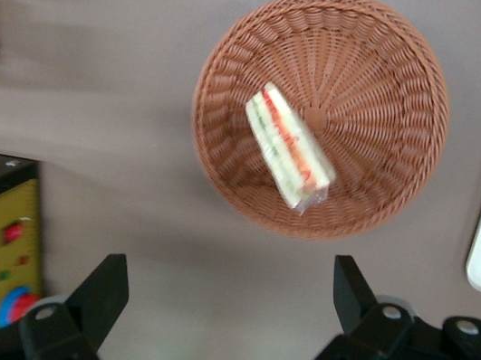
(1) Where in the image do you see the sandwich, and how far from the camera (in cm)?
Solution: column 289, row 147, 37.3 cm
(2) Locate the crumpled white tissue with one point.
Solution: This image doesn't seem to have a crumpled white tissue in it.
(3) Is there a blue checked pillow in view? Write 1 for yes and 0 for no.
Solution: 0
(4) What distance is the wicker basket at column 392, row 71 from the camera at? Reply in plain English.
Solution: Roughly 42.4 cm.
